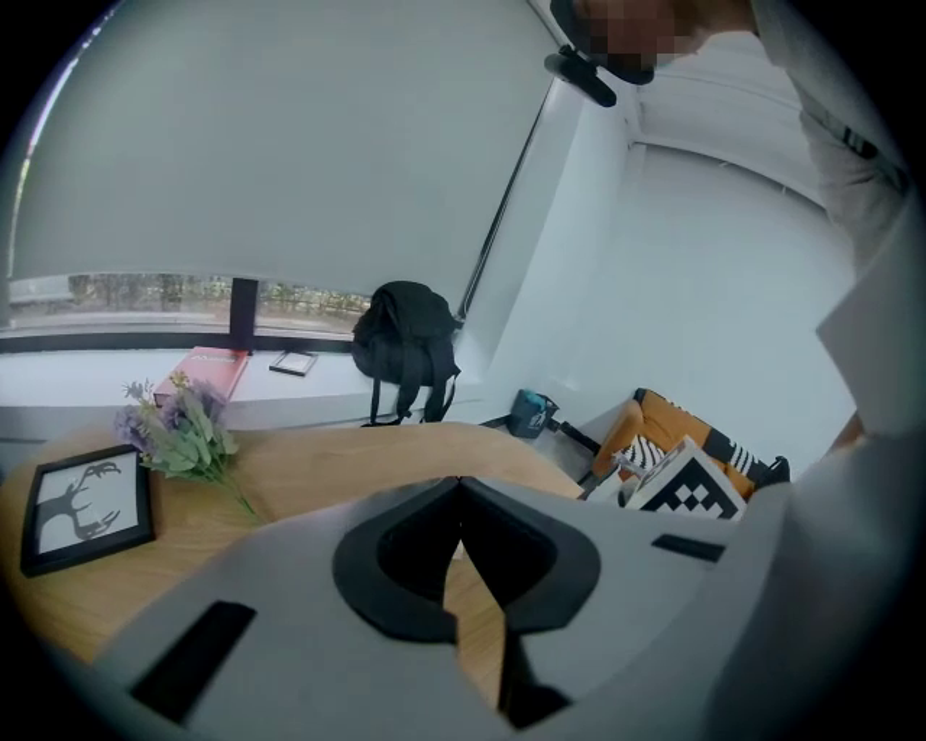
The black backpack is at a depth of 68.1 cm.
